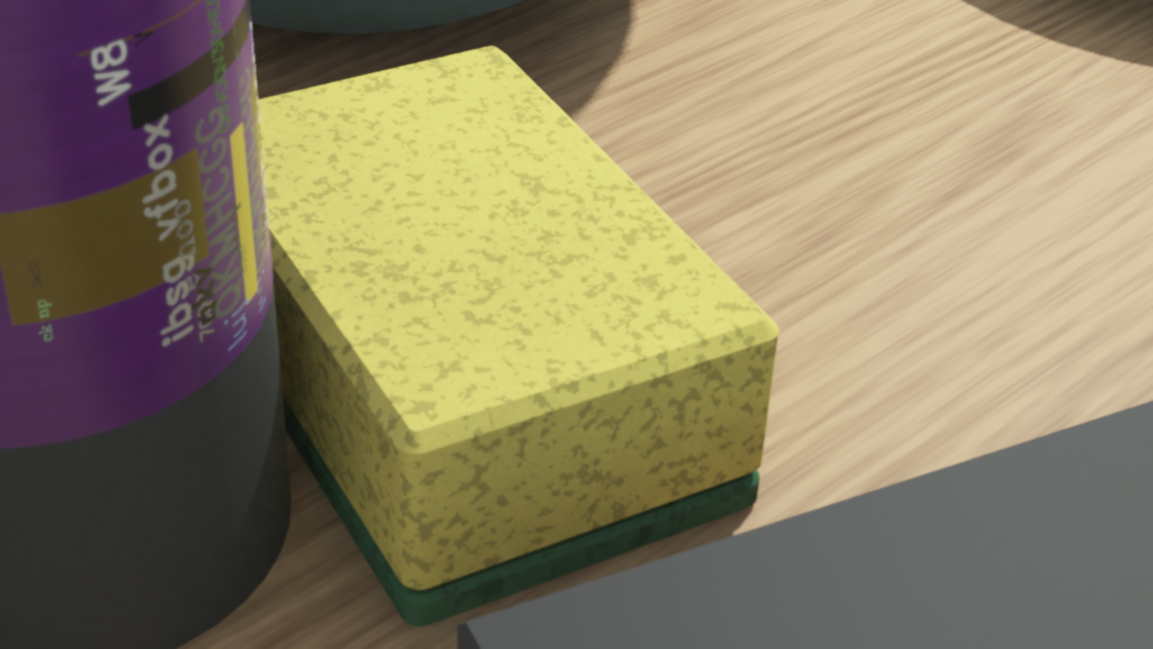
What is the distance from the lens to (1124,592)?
8.57 inches

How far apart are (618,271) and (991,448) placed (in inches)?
2.66

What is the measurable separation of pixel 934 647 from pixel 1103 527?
3.2 cm

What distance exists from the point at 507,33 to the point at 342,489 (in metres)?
0.15

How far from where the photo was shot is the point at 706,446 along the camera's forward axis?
0.25m

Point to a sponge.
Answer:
(497, 335)

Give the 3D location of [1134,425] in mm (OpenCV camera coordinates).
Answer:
(74, 13, 242)

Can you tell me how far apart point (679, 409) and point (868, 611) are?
1.65 inches

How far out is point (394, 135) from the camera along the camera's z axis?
27.7 cm

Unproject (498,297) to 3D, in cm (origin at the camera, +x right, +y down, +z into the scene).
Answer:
(-1.1, -0.4, 24.6)

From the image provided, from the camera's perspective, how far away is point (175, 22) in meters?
0.19

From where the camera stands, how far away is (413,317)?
241 mm

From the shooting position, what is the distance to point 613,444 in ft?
0.79

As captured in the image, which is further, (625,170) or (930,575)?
(625,170)

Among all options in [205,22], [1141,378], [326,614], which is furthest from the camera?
[1141,378]

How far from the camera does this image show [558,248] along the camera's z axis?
255mm

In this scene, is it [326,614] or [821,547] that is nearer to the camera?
[821,547]

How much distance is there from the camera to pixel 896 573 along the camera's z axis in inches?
8.61
